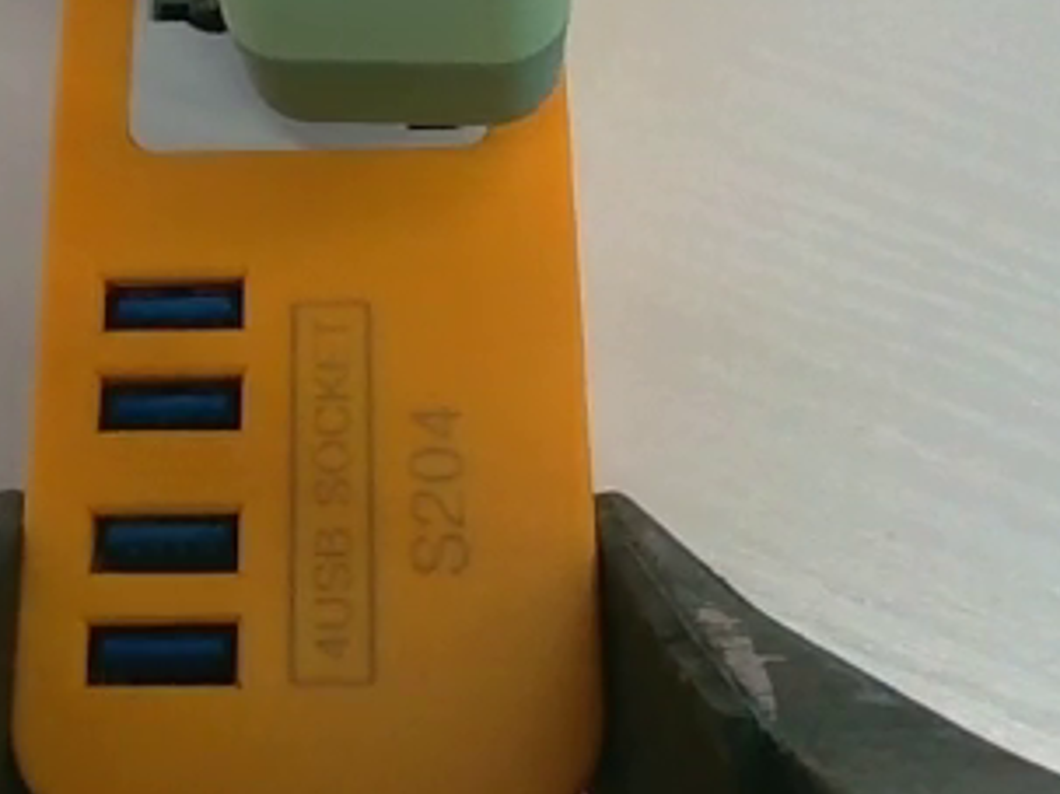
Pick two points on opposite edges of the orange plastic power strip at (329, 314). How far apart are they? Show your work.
Actual size ≈ 4.8 cm
Edges: (42, 301), (580, 326)
Size in pixels = sqrt((580 - 42)^2 + (326 - 301)^2) = 539 px
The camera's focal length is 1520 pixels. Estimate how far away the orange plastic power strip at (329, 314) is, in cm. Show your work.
Distance from the camera = focal length * actual size / size in pixels = 1520 * 4.8 / 539 = 13.5 cm
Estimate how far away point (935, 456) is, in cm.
16.1
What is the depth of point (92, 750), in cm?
12.1
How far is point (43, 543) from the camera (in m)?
0.13
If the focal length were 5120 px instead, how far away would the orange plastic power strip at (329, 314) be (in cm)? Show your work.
Distance from the camera = focal length * actual size / size in pixels = 5120 * 4.8 / 539 = 45.6 cm
